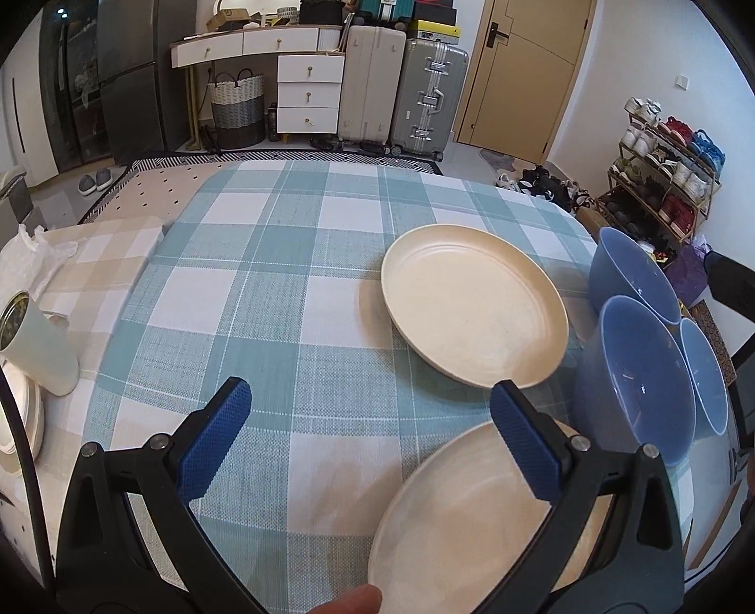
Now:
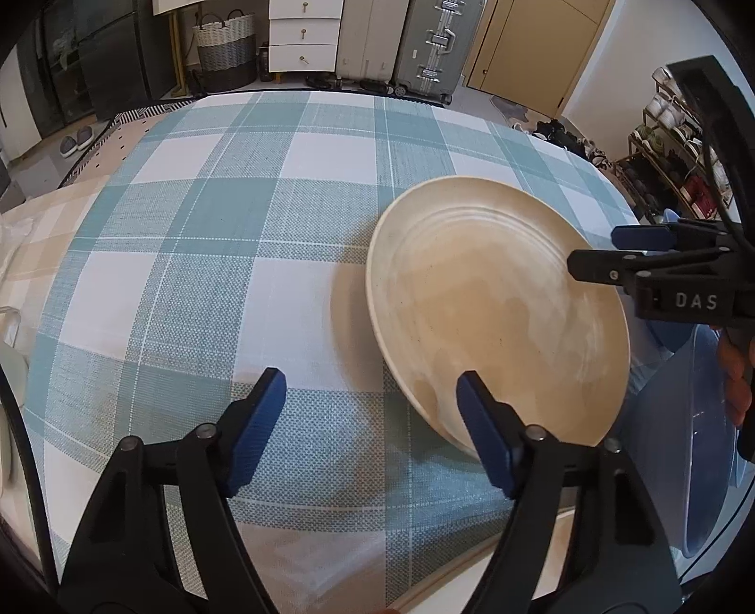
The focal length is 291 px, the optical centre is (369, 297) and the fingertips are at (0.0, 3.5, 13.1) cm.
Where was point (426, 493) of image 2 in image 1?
[426, 411]
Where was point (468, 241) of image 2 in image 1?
[447, 264]
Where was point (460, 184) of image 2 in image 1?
[440, 230]
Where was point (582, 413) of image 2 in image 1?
[533, 369]
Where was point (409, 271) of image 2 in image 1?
[408, 283]
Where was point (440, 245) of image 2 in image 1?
[424, 267]
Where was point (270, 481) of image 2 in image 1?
[323, 402]
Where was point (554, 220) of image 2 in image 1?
[510, 251]
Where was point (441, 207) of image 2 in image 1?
[427, 244]
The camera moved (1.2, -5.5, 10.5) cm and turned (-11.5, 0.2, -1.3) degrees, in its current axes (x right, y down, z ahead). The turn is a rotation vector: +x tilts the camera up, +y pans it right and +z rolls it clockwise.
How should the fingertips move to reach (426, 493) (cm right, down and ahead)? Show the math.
In image 1: (426, 411)
Lens distortion: too large to triangulate
Estimated depth: about 12.5 cm
Right of the camera: about 3.0 cm
Down from the camera: about 10.3 cm
From the fingertips = (right, down, depth) - fingertips = (3.0, 10.3, 12.5) - (0.0, 3.5, 13.1) = (3.0, 6.8, -0.6) cm
Between the fingers? no
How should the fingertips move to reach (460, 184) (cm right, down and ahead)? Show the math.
In image 1: (440, 230)
Lens distortion: too large to triangulate
Estimated depth: about 19.7 cm
Right of the camera: about 6.8 cm
Down from the camera: about -8.4 cm
From the fingertips = (right, down, depth) - fingertips = (6.8, -8.4, 19.7) - (0.0, 3.5, 13.1) = (6.8, -11.9, 6.6) cm
Between the fingers? no
